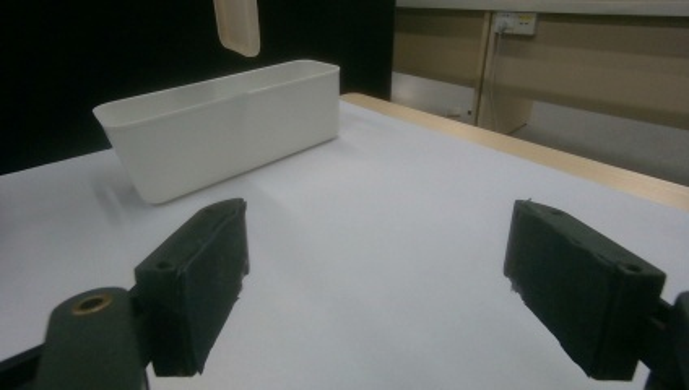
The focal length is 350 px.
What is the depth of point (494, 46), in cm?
159.5
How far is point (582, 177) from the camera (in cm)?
40.7
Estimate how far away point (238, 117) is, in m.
0.392
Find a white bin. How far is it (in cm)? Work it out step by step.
Pixel: (194, 134)
Edge pixels: (119, 156), (336, 106)
Apparent size = √((336 - 119)² + (156 - 106)²) = 223 px
Physical size ≈ 25.7 cm
Depth = focal length × physical size / apparent size = 350 × 25.7 / 223 = 40.3 cm
